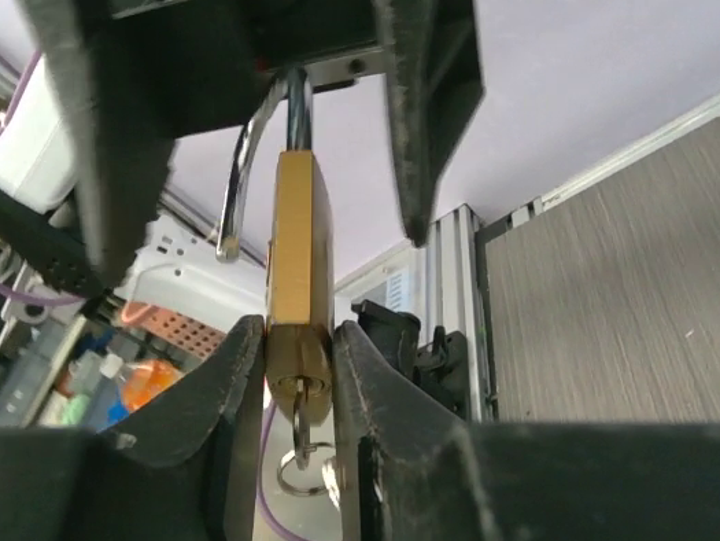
I'd like the distance from the camera to the surface at (542, 194). Give it in m. Just the number.
0.767
For the surface at (157, 416) and the surface at (578, 43), whose distance to the camera is larger?
surface at (578, 43)
Please tell me the depth of the surface at (29, 372) as seen from the camera. Give it in m. Just the number.
3.499
Can you tell how far the surface at (583, 203) is from the camera (m)? Just the number.
0.633
The surface at (366, 176) is less than 0.31 m from camera, true?
no
Depth reading at the surface at (580, 113) (m)? Just the number.
0.687
